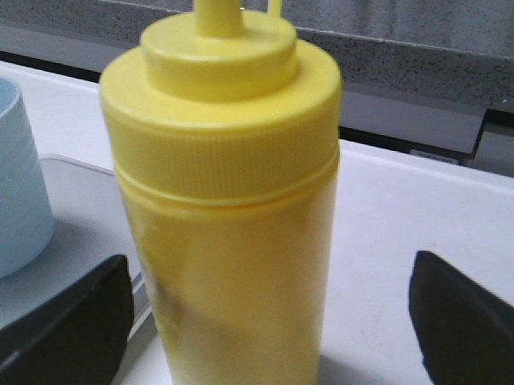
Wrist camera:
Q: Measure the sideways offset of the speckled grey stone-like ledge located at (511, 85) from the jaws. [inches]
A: 6.5 to the right
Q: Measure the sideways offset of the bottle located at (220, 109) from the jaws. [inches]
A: 0.5 to the left
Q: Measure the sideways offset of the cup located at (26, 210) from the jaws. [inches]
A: 4.7 to the left
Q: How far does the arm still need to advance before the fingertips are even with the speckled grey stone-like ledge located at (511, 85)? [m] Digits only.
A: 0.203
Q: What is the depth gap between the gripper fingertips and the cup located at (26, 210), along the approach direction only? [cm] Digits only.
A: 8.2
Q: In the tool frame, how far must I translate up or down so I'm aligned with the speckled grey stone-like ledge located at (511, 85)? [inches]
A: 0.9 up
